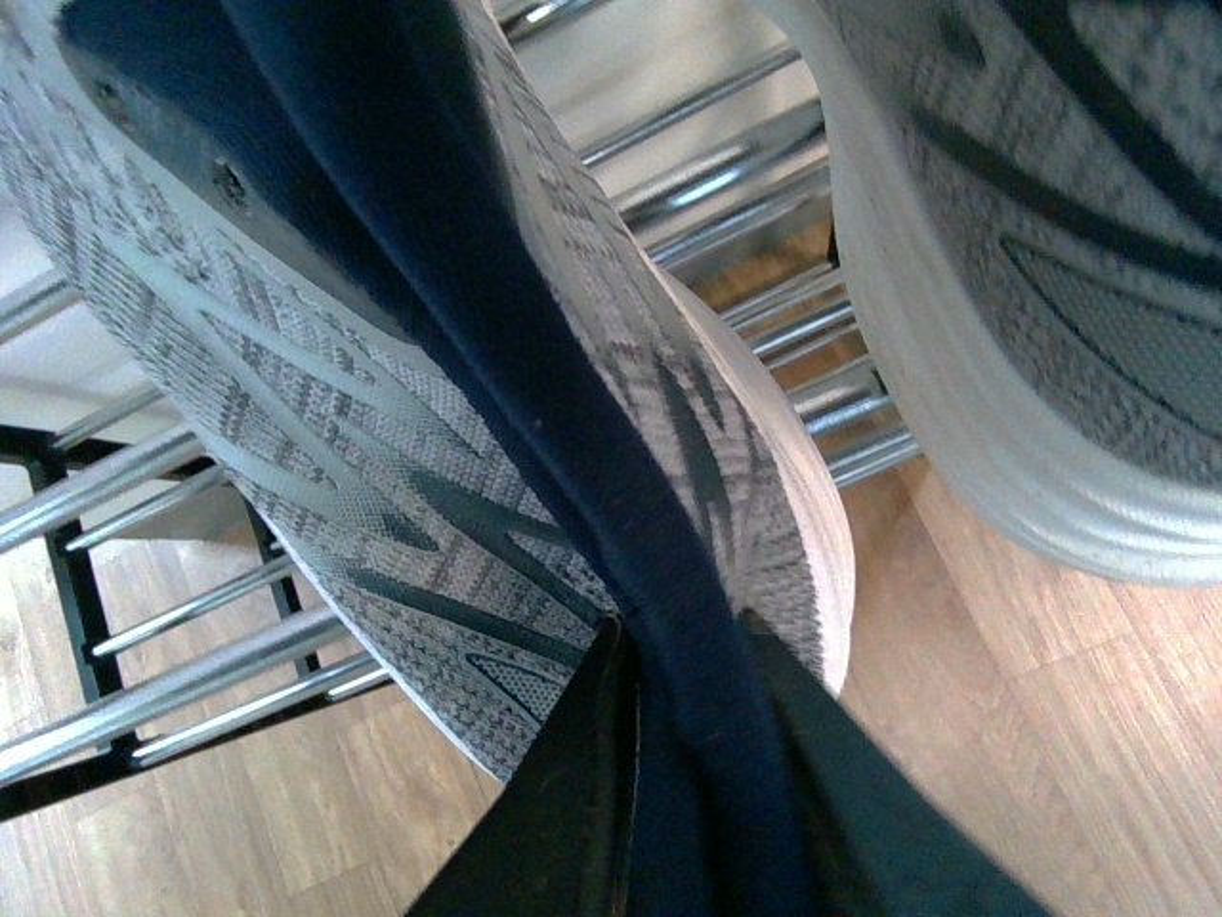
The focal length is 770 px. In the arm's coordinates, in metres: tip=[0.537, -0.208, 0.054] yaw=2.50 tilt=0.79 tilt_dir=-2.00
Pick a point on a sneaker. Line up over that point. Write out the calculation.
Sneaker: pixel (1028, 148)
Going straight down, the gripper lands at: (676, 629)
Offset right in the image ≈ 0.047 m
Offset up in the image ≈ 0.059 m
Image right, in the arm's axes = (cos(yaw), sin(yaw)) = (cos(2.50), sin(2.50)) = (-0.801, 0.598)
Image up, in the arm's axes = (-sin(yaw), cos(yaw)) = (-0.598, -0.801)
Move = offset right × image right + offset up × image up = 0.047 × (-0.801, 0.598) + 0.059 × (-0.598, -0.801) = (-0.073, -0.019) m
Target = tip + move = (0.537, -0.208) + (-0.073, -0.019) = (0.464, -0.227) m
Length of the move = √((-0.073)² + (-0.019)²) = 0.075 m
Lined up to begin with (within 0.02 m)? 0.075 ≥ 0.02, so no
